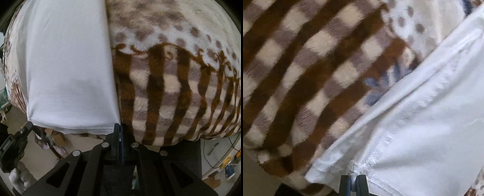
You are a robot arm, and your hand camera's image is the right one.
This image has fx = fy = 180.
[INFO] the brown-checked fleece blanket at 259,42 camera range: 0.104 m
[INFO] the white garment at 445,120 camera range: 0.174 m
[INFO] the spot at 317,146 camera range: 0.119 m
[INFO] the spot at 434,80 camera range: 0.155 m
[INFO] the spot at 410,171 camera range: 0.156 m
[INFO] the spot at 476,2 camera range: 0.209 m
